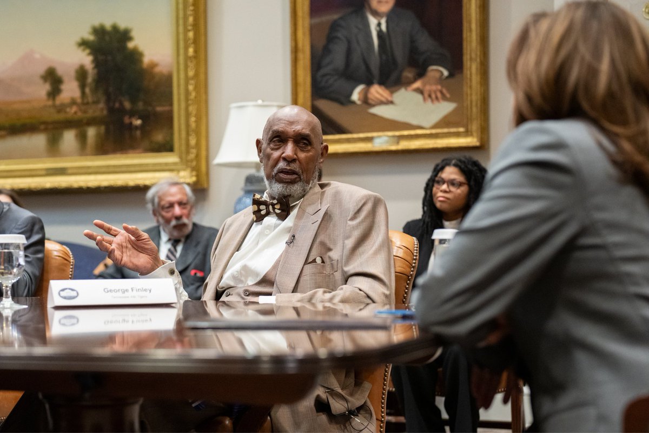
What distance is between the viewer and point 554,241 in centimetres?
130

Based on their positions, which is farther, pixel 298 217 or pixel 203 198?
pixel 203 198

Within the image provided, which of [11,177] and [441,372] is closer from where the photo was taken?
[441,372]

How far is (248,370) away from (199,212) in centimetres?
485

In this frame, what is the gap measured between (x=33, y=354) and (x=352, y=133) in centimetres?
430

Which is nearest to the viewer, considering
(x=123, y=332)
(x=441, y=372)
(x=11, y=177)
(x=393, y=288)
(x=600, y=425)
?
(x=600, y=425)

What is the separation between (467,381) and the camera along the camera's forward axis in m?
4.22

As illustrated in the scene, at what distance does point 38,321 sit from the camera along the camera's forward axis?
2.00 metres

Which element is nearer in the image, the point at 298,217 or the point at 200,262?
the point at 298,217

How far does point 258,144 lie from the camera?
11.3 ft

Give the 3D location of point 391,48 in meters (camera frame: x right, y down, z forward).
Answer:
(0.48, -1.21, 5.48)

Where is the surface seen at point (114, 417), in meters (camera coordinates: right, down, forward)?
(-0.48, 0.46, 1.73)

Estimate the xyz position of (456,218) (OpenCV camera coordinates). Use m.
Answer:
(0.90, 0.02, 5.14)

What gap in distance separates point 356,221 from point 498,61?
2886 millimetres

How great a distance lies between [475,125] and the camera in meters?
5.24

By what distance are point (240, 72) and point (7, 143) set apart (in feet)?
7.10

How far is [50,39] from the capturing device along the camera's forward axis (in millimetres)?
6309

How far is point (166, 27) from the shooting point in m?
6.06

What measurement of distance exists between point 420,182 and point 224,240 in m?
2.54

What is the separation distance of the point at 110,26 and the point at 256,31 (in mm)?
1233

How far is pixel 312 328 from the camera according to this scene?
1.59m

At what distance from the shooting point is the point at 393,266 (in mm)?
2949

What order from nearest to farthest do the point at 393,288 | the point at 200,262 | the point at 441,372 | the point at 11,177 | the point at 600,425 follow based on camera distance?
the point at 600,425, the point at 393,288, the point at 441,372, the point at 200,262, the point at 11,177
